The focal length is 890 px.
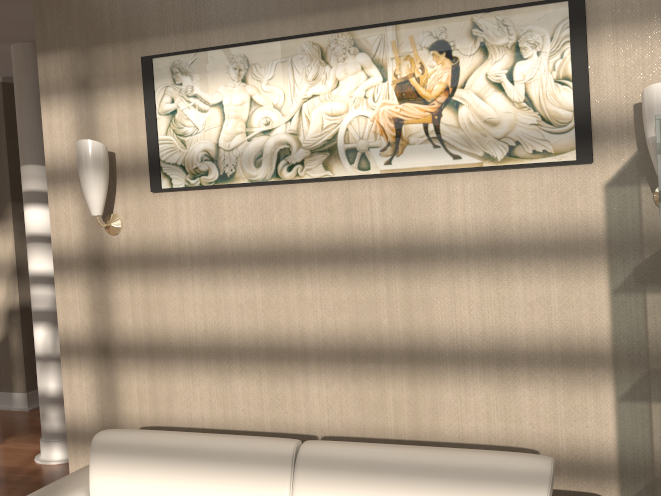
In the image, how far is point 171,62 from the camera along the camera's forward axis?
311cm

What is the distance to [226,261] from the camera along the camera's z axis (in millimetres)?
3121

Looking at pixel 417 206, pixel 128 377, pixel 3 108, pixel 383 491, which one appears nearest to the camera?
pixel 383 491

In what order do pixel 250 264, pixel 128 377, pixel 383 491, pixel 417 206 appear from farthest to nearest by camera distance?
pixel 128 377 → pixel 250 264 → pixel 417 206 → pixel 383 491

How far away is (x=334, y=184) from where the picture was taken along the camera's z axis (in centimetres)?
294

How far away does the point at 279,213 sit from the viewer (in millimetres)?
3028

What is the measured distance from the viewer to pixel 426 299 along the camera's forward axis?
286cm

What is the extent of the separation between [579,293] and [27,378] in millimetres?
4822

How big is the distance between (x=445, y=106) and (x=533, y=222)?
449 millimetres

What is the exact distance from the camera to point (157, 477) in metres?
2.74

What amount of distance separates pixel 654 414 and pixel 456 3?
4.48 feet

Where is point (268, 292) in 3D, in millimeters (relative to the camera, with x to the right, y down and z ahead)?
(-215, 154, 3071)

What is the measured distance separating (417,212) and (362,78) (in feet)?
1.54

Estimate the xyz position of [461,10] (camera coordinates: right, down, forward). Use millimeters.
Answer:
(405, -734, 2735)

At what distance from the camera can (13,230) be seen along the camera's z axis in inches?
249

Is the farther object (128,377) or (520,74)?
(128,377)

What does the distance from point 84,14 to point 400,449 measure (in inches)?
77.0

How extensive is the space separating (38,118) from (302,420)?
9.16 ft

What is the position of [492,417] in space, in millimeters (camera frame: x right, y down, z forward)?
(508, 532, 2820)

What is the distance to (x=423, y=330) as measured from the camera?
2876mm

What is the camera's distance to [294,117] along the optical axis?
2959 mm

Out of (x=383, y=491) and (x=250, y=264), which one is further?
(x=250, y=264)

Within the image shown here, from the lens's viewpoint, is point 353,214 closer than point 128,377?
Yes
